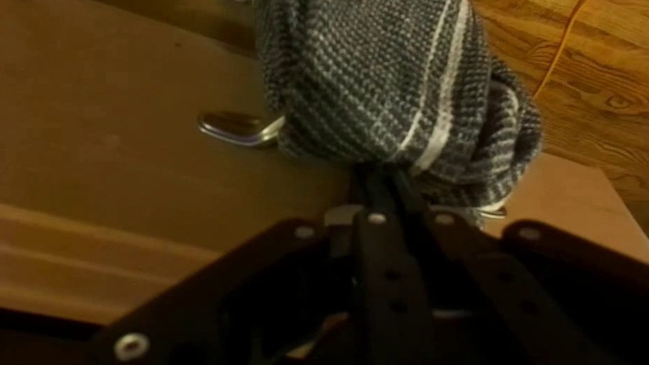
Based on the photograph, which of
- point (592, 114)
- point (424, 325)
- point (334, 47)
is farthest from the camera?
point (592, 114)

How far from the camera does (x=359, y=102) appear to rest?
0.151 m

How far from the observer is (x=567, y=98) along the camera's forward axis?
1129mm

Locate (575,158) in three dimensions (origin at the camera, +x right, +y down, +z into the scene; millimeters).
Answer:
(587, -58, 1252)

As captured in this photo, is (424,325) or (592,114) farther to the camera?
(592,114)

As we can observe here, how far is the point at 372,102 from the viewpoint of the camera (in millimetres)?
151

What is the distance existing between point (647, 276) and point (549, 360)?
4.7 centimetres

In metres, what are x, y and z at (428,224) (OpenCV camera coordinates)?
(0.026, 0.010, 0.131)

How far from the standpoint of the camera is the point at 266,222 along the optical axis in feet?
0.573

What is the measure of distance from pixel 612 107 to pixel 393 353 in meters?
1.250

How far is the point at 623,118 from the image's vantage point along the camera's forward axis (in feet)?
3.857

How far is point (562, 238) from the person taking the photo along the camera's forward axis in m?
0.124

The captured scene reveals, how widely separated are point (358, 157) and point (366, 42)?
1.39 inches

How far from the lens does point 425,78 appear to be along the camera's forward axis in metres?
0.156

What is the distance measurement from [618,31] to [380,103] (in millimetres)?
1073

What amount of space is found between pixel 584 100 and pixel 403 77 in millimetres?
1123

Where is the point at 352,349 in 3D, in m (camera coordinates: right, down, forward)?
(0.005, 0.028, 0.089)

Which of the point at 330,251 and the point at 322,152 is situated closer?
the point at 330,251

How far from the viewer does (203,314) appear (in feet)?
0.305

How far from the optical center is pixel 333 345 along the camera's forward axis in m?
0.091

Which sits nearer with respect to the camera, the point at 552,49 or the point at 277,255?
the point at 277,255

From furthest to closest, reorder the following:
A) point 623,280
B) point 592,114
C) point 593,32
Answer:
point 592,114 → point 593,32 → point 623,280
